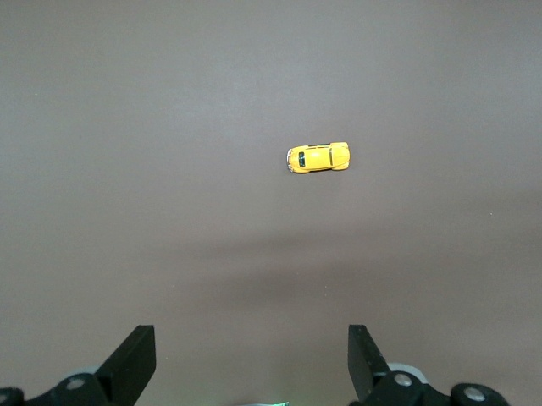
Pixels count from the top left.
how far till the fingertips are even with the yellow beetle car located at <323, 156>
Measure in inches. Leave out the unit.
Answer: 16.0
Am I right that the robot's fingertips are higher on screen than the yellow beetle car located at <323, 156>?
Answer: no
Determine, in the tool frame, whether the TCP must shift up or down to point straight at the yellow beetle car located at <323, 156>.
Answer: up
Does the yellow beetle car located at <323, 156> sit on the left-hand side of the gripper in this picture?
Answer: no
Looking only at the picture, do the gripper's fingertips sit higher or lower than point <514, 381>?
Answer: higher
